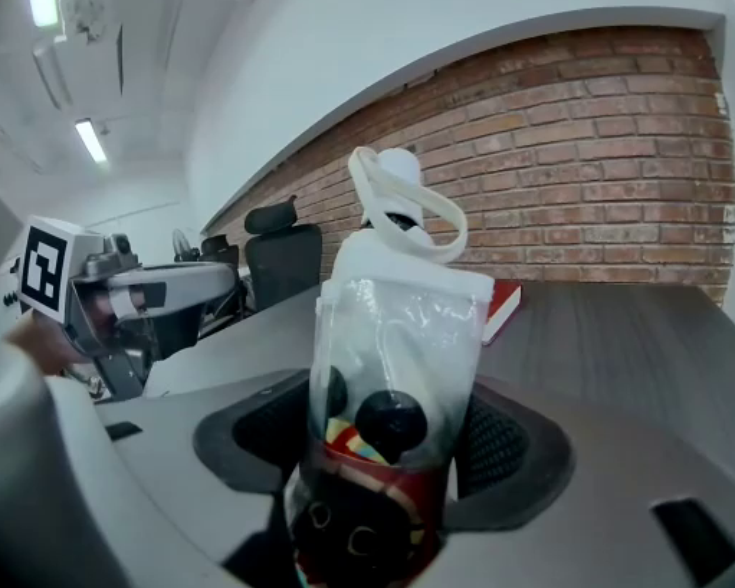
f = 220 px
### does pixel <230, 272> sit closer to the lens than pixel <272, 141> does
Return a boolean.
true

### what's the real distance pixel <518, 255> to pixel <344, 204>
82 centimetres

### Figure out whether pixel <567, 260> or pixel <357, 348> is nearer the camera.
The nearer one is pixel <357, 348>.

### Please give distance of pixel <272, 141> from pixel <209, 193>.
I'd say 199 centimetres.

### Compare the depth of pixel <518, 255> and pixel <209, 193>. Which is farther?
Pixel <209, 193> is the more distant one.

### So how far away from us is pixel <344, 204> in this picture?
About 103 centimetres.

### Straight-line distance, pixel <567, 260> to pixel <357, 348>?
~76 centimetres

